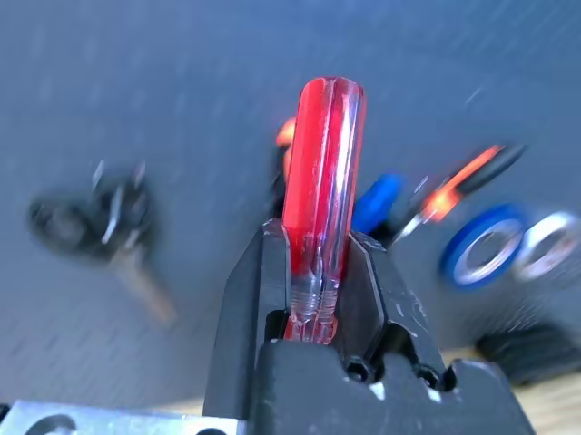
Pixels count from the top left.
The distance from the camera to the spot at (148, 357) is 335 millimeters.
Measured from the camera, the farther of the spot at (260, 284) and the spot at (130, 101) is the spot at (130, 101).
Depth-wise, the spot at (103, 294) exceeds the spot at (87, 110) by 71 millimeters.
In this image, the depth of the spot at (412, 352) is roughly 73 millimeters.
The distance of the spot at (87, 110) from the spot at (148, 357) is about 230 millimeters.
